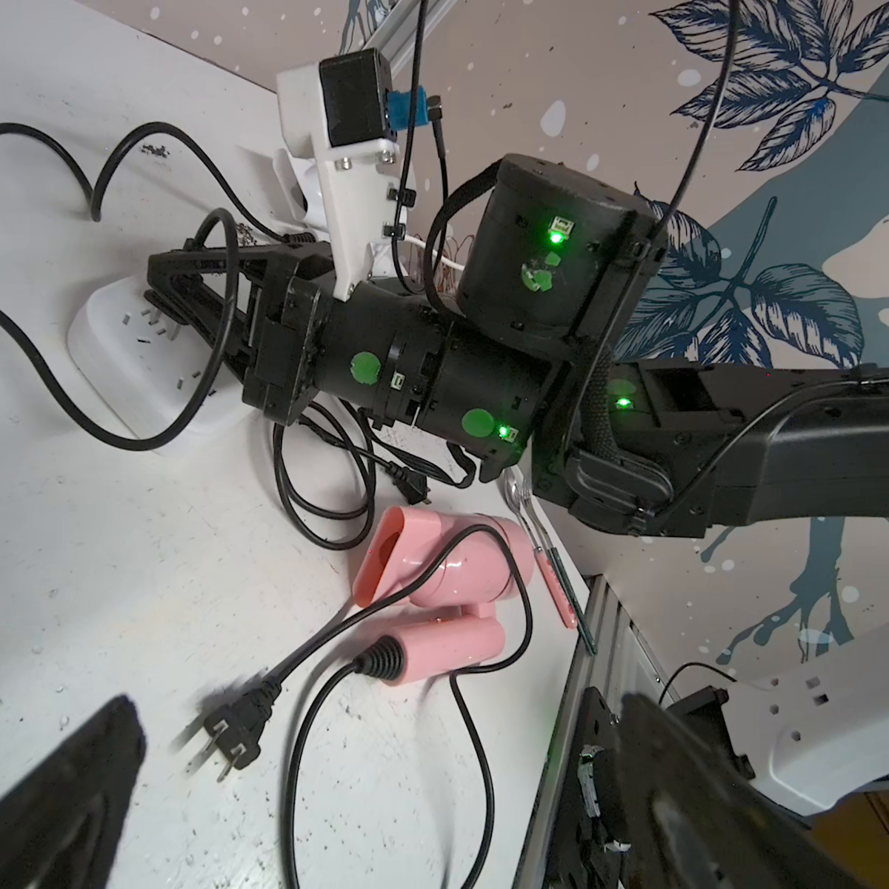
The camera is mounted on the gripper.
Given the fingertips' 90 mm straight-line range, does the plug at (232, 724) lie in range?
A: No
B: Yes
A: No
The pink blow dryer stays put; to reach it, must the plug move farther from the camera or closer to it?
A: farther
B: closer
A: farther
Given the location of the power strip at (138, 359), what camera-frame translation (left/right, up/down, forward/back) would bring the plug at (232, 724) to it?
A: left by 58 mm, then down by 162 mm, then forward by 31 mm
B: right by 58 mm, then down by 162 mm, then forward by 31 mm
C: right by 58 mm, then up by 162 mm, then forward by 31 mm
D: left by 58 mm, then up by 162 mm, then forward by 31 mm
D: left by 58 mm, then up by 162 mm, then forward by 31 mm
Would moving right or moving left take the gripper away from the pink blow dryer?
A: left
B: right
A: left
